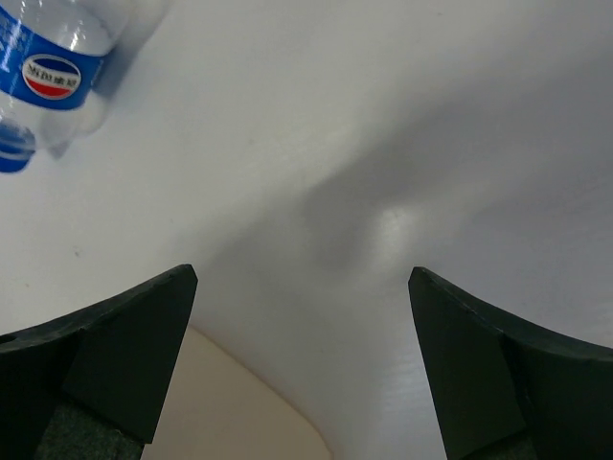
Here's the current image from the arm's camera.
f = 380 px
If the red-white-blue round logo were pushed sideways toward the image's middle, would it go right or left?
Right

If I flick the red-white-blue round logo sideways toward whichever left-or-right border of the image is farthest, does it go left or right?
Right

